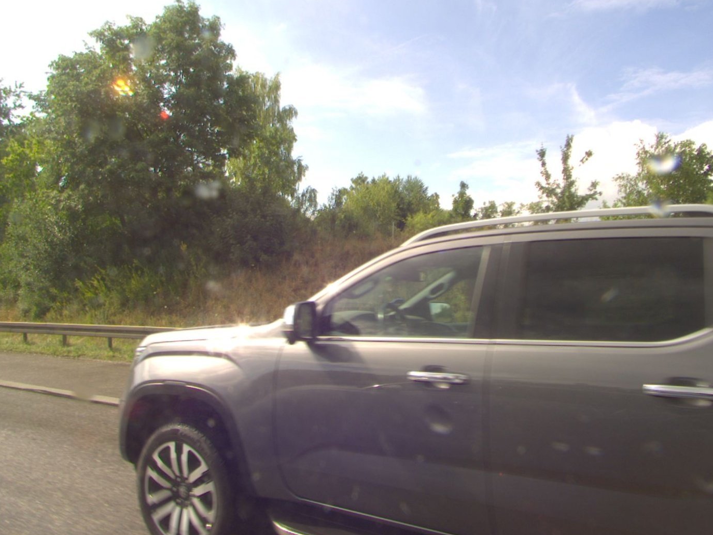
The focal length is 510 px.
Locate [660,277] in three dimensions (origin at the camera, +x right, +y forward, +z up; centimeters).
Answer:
(113, 196, -4)

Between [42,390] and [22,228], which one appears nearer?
[42,390]

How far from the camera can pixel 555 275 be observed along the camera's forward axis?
7.14ft

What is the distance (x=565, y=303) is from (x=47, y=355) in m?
14.3

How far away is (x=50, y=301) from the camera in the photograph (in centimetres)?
1972

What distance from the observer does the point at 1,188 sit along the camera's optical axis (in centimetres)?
2623

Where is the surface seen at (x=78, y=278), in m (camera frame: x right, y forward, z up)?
(-10.42, 18.56, -0.41)

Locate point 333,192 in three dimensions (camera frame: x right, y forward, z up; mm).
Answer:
(-961, 20871, 2921)

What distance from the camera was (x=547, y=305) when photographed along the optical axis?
2134 millimetres

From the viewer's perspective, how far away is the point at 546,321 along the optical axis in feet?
6.92

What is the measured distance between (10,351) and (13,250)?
8896 millimetres

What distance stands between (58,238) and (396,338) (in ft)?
73.5

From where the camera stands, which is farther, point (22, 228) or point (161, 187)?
point (22, 228)

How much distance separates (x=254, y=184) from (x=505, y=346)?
18151mm

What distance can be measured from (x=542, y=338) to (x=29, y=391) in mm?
8387

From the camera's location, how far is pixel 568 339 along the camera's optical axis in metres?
2.00

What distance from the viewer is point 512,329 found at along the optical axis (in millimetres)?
2145

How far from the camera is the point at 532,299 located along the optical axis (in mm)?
2153

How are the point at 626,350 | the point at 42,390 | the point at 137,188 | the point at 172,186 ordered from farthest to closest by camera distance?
the point at 137,188
the point at 172,186
the point at 42,390
the point at 626,350

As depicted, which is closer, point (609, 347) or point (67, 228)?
point (609, 347)

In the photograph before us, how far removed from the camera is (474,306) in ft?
7.29

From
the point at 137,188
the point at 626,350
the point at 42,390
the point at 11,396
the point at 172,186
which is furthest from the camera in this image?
the point at 137,188

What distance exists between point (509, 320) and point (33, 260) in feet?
74.9
